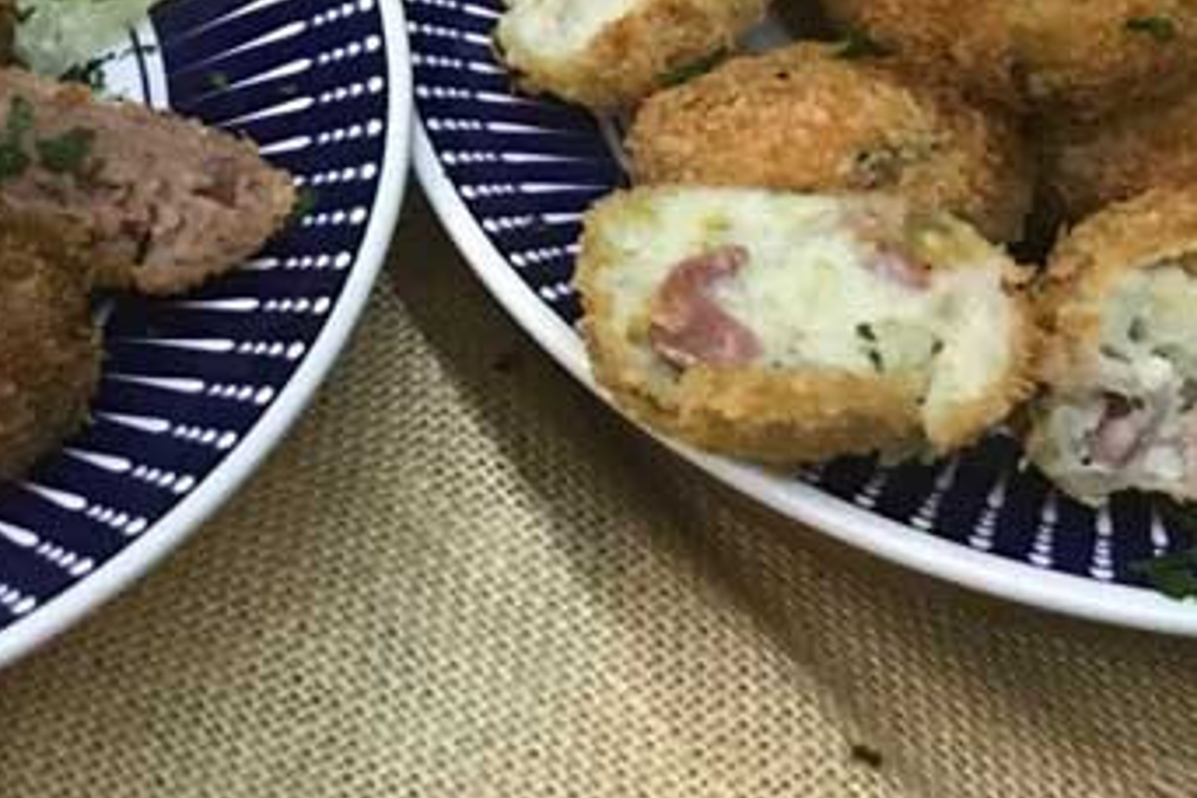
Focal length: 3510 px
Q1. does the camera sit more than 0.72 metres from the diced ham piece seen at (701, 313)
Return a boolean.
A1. False

